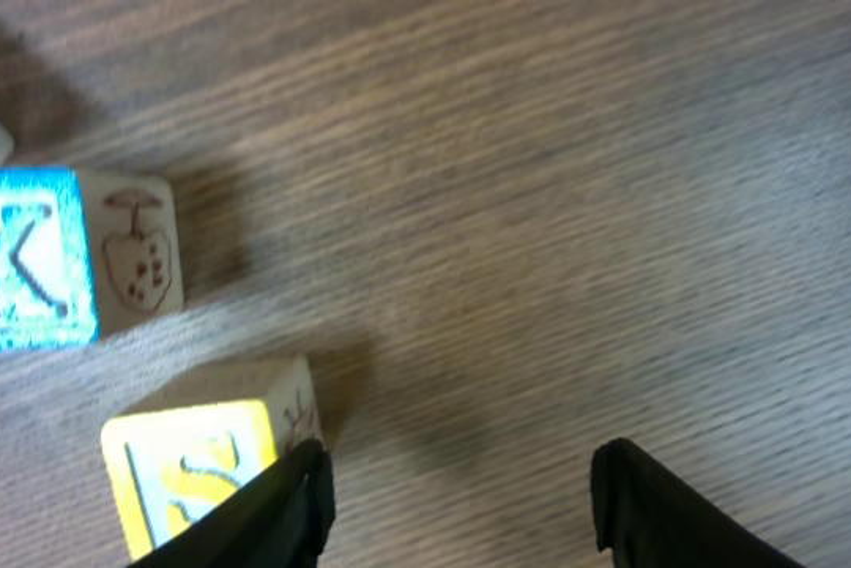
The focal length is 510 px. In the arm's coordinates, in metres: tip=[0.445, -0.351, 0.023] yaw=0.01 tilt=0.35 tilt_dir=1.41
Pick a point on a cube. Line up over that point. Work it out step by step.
Cube: at (211, 428)
Going straight down, the gripper lands at: (460, 408)
Offset right in the image ~ -0.046 m
Offset up in the image ~ 0.008 m (measured in the arm's xy plane; from this camera angle, the point appears below the landing spot)
Image right, in the arm's axes = (cos(yaw), sin(yaw)) = (cos(0.01), sin(0.01)) = (1.000, 0.010)
Image up, in the arm's axes = (-sin(yaw), cos(yaw)) = (-0.010, 1.000)
Move = offset right * image right + offset up * image up = -0.046 * (1.000, 0.010) + 0.008 * (-0.010, 1.000) = (-0.046, 0.008) m
Goal = tip + move = (0.445, -0.351) + (-0.046, 0.008) = (0.399, -0.343) m
Distance to move = sqrt((-0.046)**2 + 0.008**2) = 0.047 m
Already lined up (within 0.02 m)? 0.047 >= 0.02, so no
